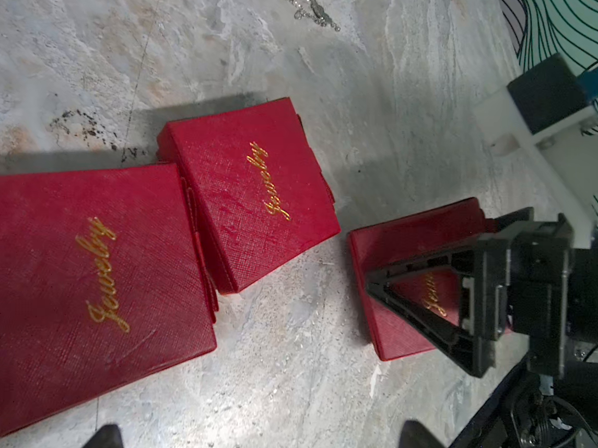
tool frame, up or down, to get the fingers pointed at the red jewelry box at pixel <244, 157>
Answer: up
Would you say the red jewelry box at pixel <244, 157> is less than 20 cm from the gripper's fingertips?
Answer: yes
